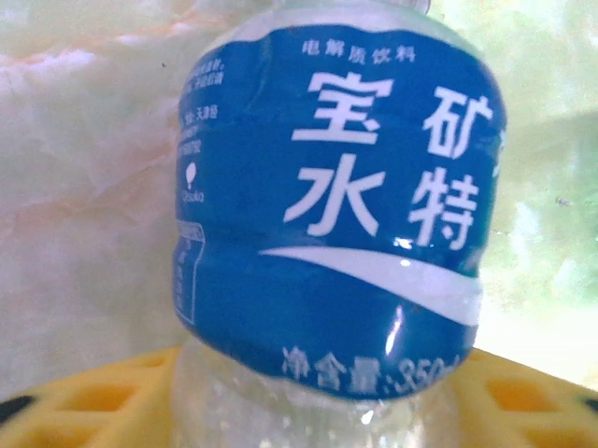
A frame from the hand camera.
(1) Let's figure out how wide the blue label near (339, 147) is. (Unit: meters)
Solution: 0.061 m
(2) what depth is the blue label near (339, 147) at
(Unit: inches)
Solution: 2.3 in
